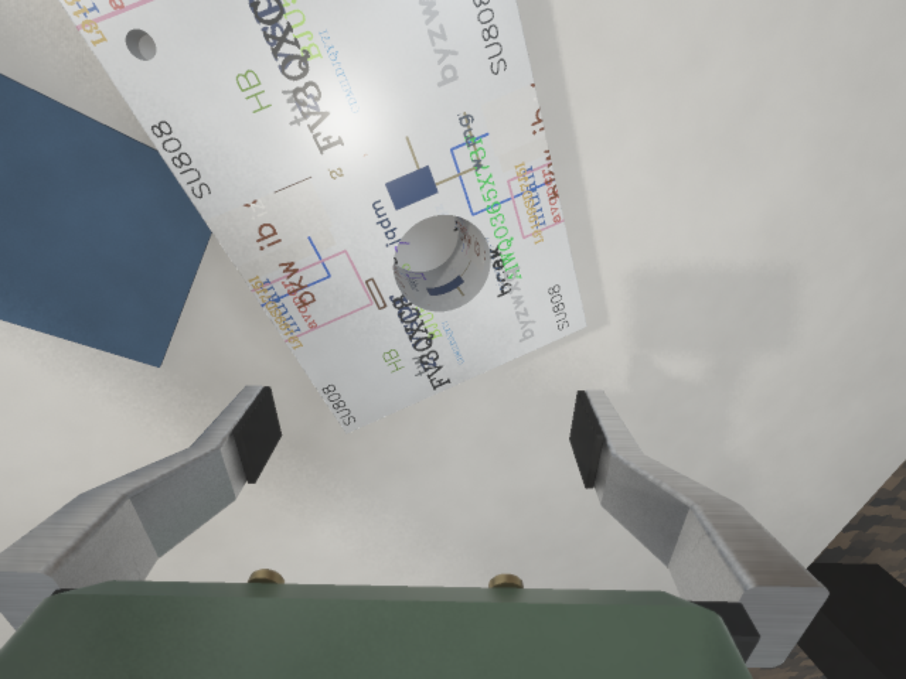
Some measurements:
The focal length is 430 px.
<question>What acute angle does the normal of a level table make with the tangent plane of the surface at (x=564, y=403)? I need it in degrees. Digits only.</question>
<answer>90</answer>
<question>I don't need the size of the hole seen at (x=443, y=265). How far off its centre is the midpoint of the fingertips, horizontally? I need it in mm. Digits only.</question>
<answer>32</answer>
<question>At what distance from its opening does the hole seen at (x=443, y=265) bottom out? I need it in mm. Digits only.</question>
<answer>53</answer>
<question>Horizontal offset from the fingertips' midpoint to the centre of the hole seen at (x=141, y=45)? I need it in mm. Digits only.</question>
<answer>116</answer>
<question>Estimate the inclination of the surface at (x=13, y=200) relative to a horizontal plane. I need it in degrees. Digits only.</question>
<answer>0</answer>
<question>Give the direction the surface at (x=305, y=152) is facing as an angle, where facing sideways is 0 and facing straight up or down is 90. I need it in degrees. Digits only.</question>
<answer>90</answer>
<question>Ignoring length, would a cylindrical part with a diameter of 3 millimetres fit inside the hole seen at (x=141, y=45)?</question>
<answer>yes</answer>
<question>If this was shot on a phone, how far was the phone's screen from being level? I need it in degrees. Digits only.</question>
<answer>30</answer>
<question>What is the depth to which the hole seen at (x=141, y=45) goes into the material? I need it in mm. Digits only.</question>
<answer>9</answer>
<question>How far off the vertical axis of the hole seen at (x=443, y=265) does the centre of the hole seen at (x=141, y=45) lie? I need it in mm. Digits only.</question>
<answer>109</answer>
